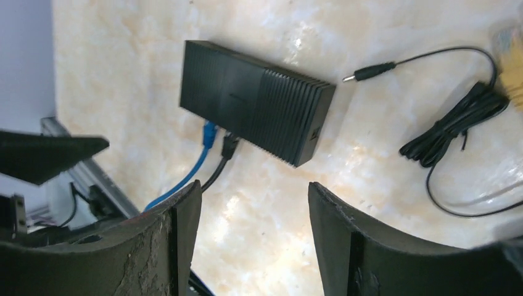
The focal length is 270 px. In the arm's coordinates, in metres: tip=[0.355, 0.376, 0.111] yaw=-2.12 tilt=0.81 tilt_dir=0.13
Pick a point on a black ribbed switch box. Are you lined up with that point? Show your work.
Black ribbed switch box: at (266, 102)
Going straight down, the gripper lands at: (310, 154)
Gap right in the picture ≈ -0.036 m
Gap up in the picture ≈ 0.039 m
Picture right, in the arm's axes = (cos(yaw), sin(yaw)) = (cos(-2.12), sin(-2.12)) = (-0.522, -0.853)
Picture up, in the arm's axes = (-sin(yaw), cos(yaw)) = (0.853, -0.522)
Move = gap right · picture right + gap up · picture up = -0.036 · (-0.522, -0.853) + 0.039 · (0.853, -0.522) = (0.052, 0.010) m
Target = tip + move = (0.355, 0.376) + (0.052, 0.010) = (0.407, 0.386) m
Distance to move = √(0.052² + 0.010²) = 0.053 m
Lined up (within 0.02 m)? 0.053 ≥ 0.02, so no
